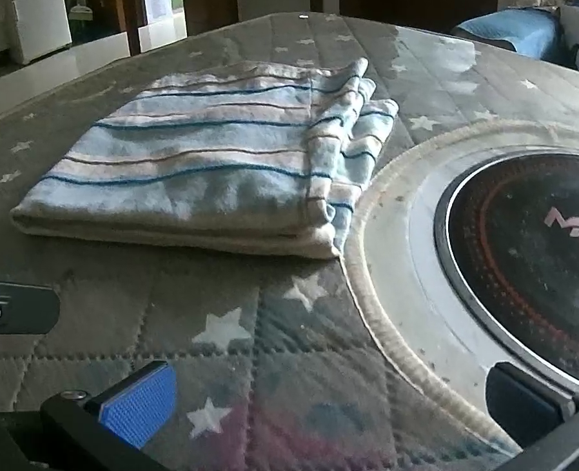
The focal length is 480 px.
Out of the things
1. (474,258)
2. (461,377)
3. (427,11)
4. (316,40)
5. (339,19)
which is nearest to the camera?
(461,377)

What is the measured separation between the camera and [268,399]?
0.564ft

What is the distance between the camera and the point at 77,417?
3.12 inches

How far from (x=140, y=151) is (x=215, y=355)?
0.17 meters

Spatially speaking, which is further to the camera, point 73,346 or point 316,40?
point 316,40

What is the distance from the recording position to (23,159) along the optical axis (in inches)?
14.70

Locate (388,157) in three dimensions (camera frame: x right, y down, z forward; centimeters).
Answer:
(6.7, -5.4, 32.2)

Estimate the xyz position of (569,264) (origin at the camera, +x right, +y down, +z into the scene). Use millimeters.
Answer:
(148, 15, 224)

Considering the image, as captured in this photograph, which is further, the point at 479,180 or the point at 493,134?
the point at 493,134

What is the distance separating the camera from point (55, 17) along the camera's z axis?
3481mm

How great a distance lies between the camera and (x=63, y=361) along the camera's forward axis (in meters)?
0.20

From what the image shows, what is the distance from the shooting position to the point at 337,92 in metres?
0.34

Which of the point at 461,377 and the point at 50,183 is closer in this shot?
the point at 461,377

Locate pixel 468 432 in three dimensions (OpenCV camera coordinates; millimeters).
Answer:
(63, 70, 152)

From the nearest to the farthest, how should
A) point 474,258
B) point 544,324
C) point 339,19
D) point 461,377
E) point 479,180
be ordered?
point 461,377
point 544,324
point 474,258
point 479,180
point 339,19

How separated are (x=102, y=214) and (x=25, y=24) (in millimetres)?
4126

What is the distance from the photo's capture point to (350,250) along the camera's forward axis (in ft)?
0.78

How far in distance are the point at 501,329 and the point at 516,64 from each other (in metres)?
0.43

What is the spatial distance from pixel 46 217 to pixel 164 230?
83mm

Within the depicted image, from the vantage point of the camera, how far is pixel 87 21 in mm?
3926

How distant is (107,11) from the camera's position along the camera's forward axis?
12.406ft

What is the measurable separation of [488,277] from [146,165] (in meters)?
0.21

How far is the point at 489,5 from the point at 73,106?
198.6cm
